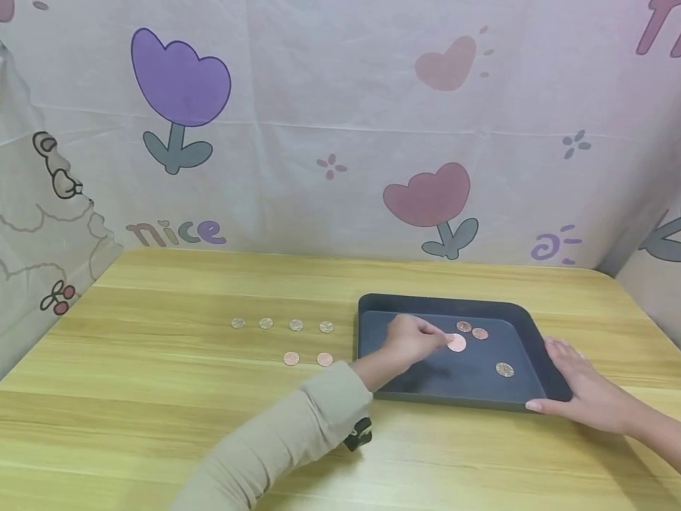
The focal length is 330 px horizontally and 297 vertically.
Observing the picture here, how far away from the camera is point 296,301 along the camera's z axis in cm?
58.0

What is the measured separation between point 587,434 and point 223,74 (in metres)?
0.71

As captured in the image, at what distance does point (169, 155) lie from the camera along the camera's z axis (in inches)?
21.33

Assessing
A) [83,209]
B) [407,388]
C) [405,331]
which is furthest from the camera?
[83,209]

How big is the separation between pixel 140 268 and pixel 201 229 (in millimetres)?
145

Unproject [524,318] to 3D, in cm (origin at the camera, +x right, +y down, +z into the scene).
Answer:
(30.8, 11.9, 57.4)

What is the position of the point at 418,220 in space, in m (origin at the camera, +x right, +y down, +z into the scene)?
(0.144, -0.072, 0.622)

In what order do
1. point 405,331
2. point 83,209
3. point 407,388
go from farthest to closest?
point 83,209, point 407,388, point 405,331

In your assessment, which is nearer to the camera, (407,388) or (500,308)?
(407,388)

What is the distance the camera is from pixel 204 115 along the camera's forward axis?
49.4 cm

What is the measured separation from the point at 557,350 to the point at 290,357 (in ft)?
1.23

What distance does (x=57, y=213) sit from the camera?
517mm

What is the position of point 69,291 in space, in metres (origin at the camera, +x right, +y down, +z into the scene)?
(-0.472, 0.071, 0.546)

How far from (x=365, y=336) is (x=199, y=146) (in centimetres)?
44.0

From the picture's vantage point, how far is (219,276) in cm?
62.3

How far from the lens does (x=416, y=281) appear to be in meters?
0.62

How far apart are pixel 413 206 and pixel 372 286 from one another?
0.580 ft

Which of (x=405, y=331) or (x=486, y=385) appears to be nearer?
(x=405, y=331)

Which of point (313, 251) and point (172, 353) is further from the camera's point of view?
point (313, 251)

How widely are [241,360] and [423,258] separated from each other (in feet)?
1.37

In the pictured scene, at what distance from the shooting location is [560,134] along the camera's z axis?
0.53 metres

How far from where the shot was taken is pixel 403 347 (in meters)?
0.37

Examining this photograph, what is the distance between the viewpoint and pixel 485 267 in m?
0.68
